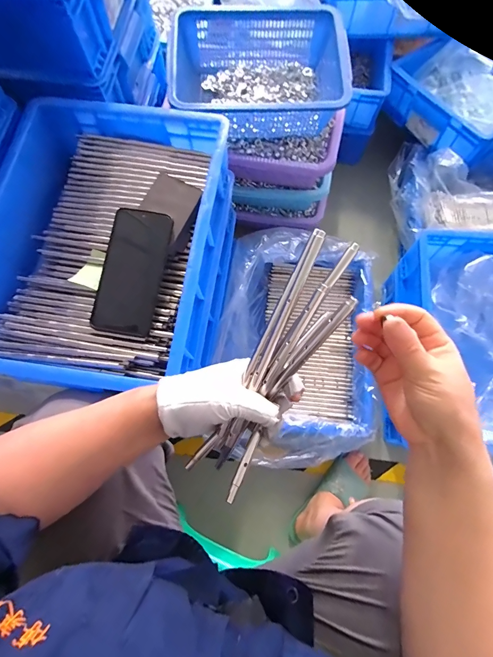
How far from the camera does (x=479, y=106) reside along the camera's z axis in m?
0.776

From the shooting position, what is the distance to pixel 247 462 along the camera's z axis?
0.925 feet

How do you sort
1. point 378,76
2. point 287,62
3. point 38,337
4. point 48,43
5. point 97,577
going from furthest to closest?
point 378,76, point 287,62, point 48,43, point 38,337, point 97,577

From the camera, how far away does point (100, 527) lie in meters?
0.319

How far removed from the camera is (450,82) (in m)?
0.781

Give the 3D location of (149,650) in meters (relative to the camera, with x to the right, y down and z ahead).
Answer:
(-0.056, 0.187, 0.181)

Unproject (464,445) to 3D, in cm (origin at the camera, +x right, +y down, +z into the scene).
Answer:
(15.5, 8.3, 22.5)

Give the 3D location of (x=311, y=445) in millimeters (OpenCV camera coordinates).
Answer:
(133, 239, 644)

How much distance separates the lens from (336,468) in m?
0.686

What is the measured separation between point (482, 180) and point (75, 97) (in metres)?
1.001

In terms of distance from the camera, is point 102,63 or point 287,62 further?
point 287,62

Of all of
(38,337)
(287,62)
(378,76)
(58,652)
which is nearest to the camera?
(58,652)

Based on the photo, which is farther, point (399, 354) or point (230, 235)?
point (230, 235)

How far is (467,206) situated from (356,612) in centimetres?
81.9

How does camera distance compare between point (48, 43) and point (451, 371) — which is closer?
point (451, 371)

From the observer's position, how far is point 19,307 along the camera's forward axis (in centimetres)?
42.7

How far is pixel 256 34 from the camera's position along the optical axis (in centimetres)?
62.0

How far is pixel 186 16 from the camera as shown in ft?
1.854

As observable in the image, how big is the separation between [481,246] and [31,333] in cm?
81.2

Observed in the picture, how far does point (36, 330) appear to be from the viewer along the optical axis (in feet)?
1.337

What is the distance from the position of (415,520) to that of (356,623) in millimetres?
142

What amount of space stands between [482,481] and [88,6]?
0.706m

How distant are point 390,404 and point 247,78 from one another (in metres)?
0.667
